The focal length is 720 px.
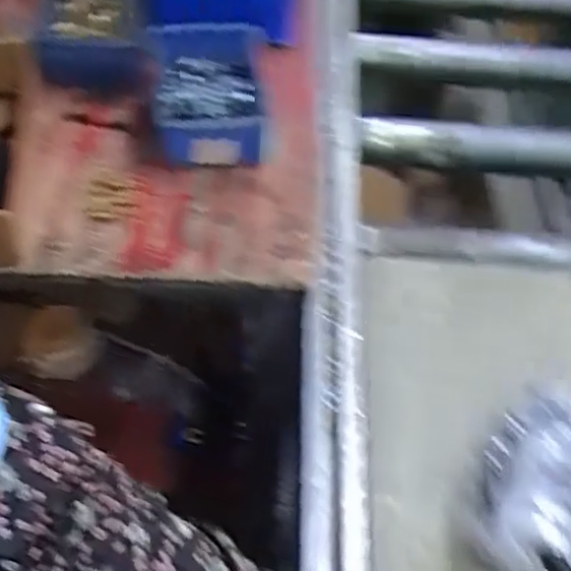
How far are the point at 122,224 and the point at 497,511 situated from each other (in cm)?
34.8

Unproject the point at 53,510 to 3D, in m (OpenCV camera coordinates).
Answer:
(-0.119, 0.115, 0.362)

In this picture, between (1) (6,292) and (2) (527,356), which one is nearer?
(2) (527,356)

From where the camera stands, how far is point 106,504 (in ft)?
1.186

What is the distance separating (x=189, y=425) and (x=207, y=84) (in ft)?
1.687

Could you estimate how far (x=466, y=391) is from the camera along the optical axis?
513 millimetres

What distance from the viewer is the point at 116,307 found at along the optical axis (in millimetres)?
867

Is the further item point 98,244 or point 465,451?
point 98,244

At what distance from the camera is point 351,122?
0.763 m

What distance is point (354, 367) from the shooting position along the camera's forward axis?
543 millimetres

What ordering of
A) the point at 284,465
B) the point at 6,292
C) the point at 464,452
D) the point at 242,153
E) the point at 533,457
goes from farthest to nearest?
the point at 284,465 > the point at 6,292 > the point at 242,153 > the point at 464,452 > the point at 533,457

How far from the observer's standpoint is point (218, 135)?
1.937 feet

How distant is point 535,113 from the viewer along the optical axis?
0.928m

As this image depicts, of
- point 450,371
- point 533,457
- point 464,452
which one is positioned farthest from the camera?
point 450,371

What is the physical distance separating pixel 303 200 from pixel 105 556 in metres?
0.343

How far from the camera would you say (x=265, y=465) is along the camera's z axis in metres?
0.993

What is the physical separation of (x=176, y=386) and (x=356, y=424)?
0.498 meters

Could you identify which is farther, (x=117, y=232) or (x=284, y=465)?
(x=284, y=465)

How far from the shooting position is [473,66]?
0.828 meters

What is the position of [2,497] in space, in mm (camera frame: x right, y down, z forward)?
(-137, 103, 343)

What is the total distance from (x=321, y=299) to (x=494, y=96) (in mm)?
462

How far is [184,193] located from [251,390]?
0.412 metres

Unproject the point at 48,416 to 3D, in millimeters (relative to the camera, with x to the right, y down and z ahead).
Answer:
(-123, 68, 369)
